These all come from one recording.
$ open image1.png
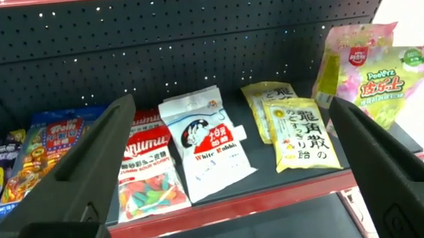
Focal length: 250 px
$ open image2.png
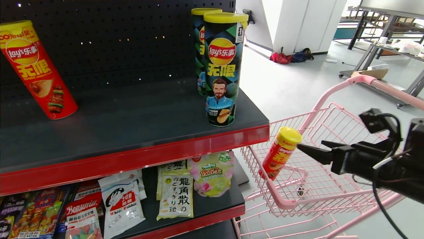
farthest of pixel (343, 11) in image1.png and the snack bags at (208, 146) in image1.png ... pixel (343, 11) in image1.png
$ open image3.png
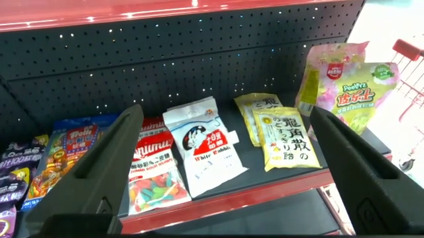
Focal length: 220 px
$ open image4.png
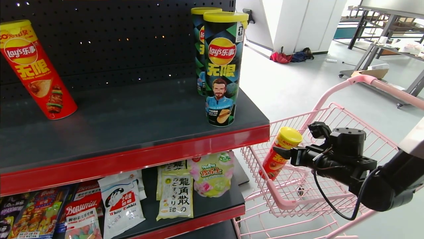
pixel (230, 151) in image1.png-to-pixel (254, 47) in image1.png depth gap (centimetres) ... 10
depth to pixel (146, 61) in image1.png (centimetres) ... 56
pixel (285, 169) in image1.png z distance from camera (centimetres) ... 51
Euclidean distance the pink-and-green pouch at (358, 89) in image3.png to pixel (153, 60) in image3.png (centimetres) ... 48
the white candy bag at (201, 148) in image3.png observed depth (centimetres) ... 50
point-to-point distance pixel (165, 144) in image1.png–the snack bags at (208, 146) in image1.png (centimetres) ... 9
